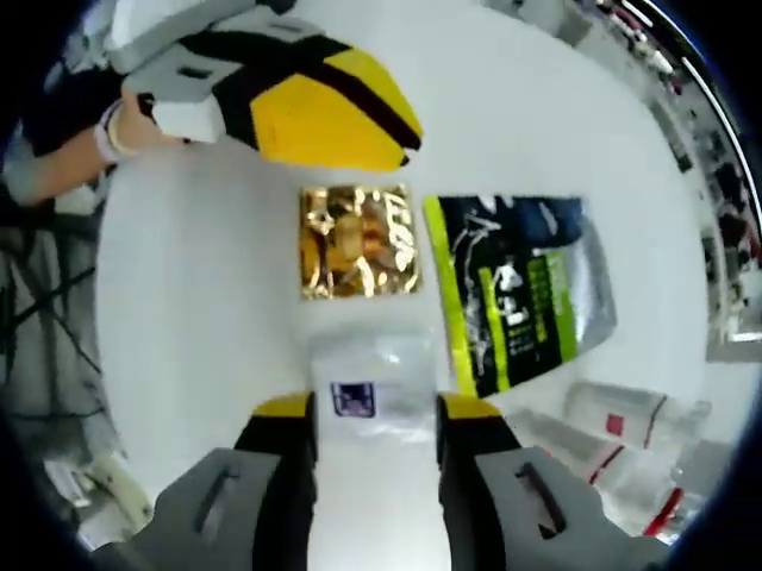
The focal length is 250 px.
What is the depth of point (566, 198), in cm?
15.5
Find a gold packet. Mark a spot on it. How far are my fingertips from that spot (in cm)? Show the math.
Where the fingertips would meet: at (399, 387), depth: about 12.8 cm
Gold packet: at (355, 228), depth: about 13.5 cm
Ahead = object depth - fingertip depth = 13.5 - 12.8 = 0.7 cm
Right of the fingertips: about -2.4 cm
Down from the fingertips: about -8.6 cm
Distance = sqrt(ahead^2 + right^2 + down^2) = sqrt(0.7^2 + (-2.4)^2 + (-8.6)^2) = 9.0 cm
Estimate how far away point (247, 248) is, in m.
0.13
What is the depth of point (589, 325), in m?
0.14
